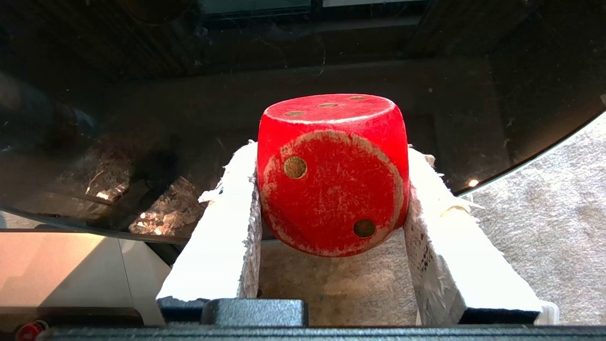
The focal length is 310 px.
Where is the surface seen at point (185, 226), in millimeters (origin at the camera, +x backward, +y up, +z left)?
(-209, -37, 81)

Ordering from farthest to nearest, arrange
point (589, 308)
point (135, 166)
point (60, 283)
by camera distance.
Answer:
point (589, 308) > point (60, 283) > point (135, 166)

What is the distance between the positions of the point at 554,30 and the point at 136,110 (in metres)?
0.319

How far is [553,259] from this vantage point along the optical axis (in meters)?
0.614

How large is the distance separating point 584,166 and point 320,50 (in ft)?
2.391

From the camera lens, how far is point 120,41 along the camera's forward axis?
0.747 ft

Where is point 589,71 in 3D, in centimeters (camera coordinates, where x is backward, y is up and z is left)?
(-22.3, 7.4, -21.2)

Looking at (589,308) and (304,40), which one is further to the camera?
(589,308)

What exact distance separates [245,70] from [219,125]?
4.5 cm

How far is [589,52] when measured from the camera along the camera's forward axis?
22.5 cm

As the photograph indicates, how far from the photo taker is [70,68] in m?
0.226

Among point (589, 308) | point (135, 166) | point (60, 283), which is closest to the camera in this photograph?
point (135, 166)

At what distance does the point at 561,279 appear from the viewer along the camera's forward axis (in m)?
0.608

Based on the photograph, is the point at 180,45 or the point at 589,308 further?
the point at 589,308

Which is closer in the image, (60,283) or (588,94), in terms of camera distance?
(588,94)

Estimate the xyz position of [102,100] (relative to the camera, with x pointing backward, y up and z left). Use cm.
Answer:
(-22.3, 5.3, 14.8)

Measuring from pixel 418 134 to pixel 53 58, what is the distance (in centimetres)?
27.7

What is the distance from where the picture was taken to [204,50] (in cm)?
22.6

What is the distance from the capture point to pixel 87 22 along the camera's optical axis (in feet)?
0.754

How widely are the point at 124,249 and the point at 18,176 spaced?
0.188m

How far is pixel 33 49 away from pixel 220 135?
159mm

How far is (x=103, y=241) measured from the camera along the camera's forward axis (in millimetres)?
385

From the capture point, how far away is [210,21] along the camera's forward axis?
229 mm
